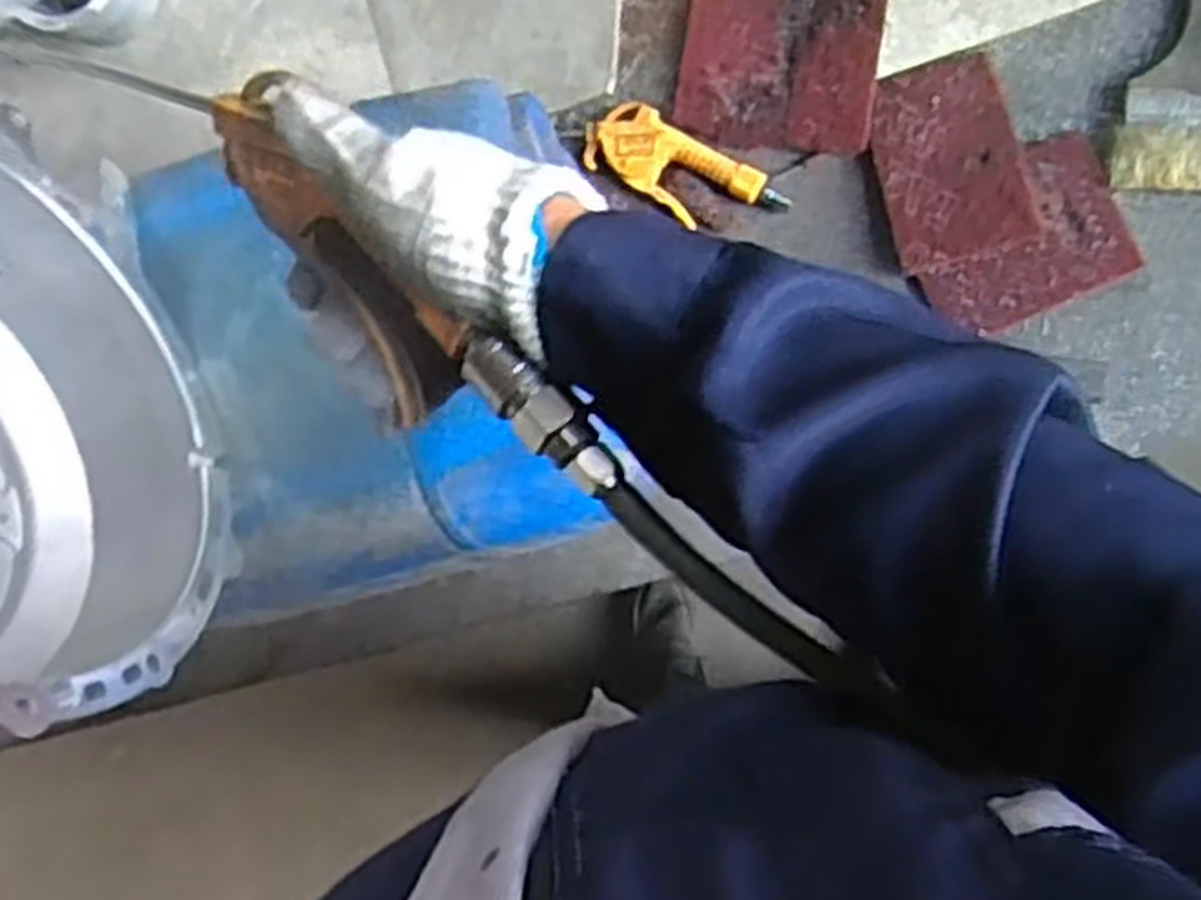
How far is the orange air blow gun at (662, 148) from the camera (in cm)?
88.8
